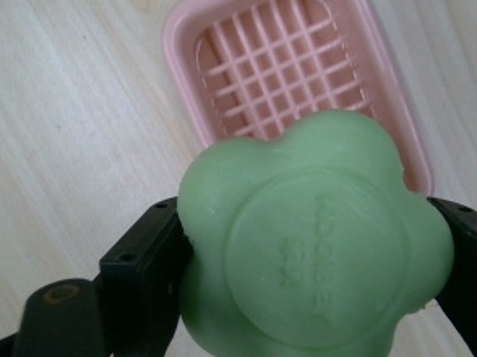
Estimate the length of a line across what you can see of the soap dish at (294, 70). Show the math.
True span: about 9.9 cm
Edges: (164, 45), (403, 98)
Span in pixels = sqrt((403 - 164)^2 + (98 - 45)^2) = 245 px
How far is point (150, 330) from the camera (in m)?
0.067
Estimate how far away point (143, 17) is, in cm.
17.0
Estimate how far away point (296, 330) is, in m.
0.070
